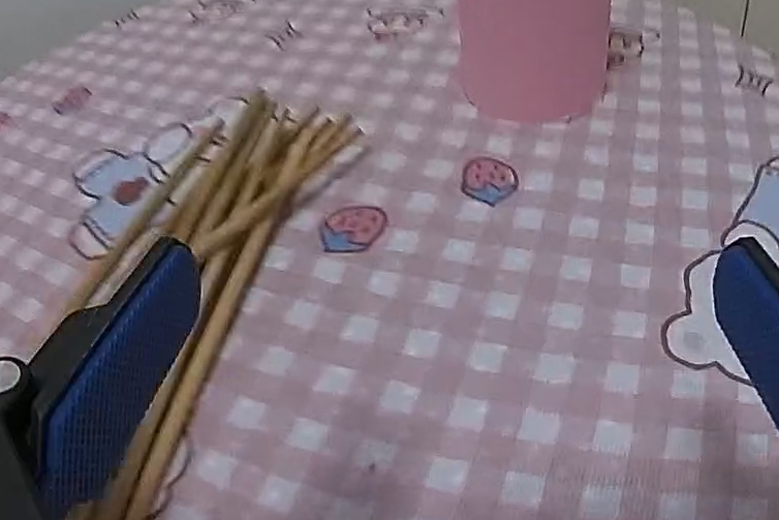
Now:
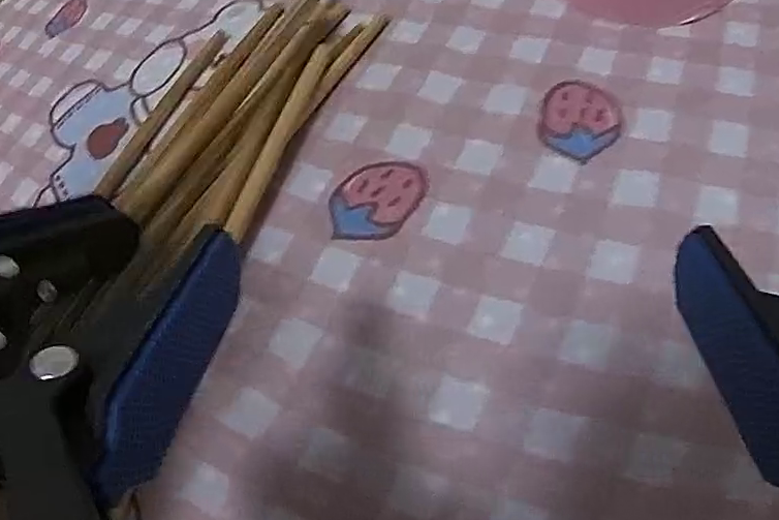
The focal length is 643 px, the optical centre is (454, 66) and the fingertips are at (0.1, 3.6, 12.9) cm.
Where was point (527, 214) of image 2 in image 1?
[457, 234]
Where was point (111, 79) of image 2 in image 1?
[126, 149]
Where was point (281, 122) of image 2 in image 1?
[281, 179]
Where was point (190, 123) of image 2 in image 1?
[204, 182]
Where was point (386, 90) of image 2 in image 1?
[353, 163]
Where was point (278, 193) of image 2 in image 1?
[282, 227]
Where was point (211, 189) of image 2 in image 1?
[224, 226]
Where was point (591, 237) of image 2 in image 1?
[500, 246]
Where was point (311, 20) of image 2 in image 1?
[292, 114]
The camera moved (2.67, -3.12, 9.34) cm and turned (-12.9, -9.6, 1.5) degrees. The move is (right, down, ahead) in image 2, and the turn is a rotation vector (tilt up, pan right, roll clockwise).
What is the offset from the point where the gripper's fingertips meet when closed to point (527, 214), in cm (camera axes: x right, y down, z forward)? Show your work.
Match in image 1: (457, 234)
Lens distortion: small
Corrected for the turn = (457, 234) rotated by (12.9, 9.6, -1.5) degrees = (567, 85)
Parallax in y = 85 - 214 = -129 px
Pixels from centre = 85 - 66 = 19 px
Depth = (focal length · move down - pixels from centre · move ahead) / parallax = (643 · (-3.12) - 19 · 9.34) / (-129) = (-2006.16 - 177.46) / (-129) = -2183.62 / (-129) = 16.9 cm
Right of the camera = (x - centre x) · depth / focal length = (527 - 454) · 16.9 / 643 = 1.9 cm
Down from the camera = (y - centre y) · depth / focal length = (214 - 66) · 16.9 / 643 = 3.9 cm
From the fingertips = (right, down, depth) - fingertips = (1.9, 3.9, 16.9) - (0.1, 3.6, 12.9) = (1.8, 0.3, 4.0) cm
Would the fingertips close on that exact spot? no
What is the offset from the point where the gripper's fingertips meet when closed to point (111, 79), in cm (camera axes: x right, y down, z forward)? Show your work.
Match in image 1: (126, 149)
Lens distortion: large, but it mostly cancels out here
Corrected for the turn = (126, 149) rotated by (12.9, 9.6, -1.5) degrees = (254, 9)
Parallax in x = 254 - 111 = 143 px
Pixels from centre = 254 - 454 = -200 px
Depth = (focal length · move right - pixels from centre · move ahead) / parallax = (643 · 2.67 - (-200) · 9.34) / 143 = (1716.81 - (-1868)) / 143 = 3584.81 / 143 = 25.1 cm
Right of the camera ≈ -15.0 cm
Down from the camera ≈ 0.6 cm
From the fingertips = (right, down, depth) - fingertips = (-15.0, 0.6, 25.1) - (0.1, 3.6, 12.9) = (-15.1, -3.0, 12.2) cm
Would the fingertips close on that exact spot? no
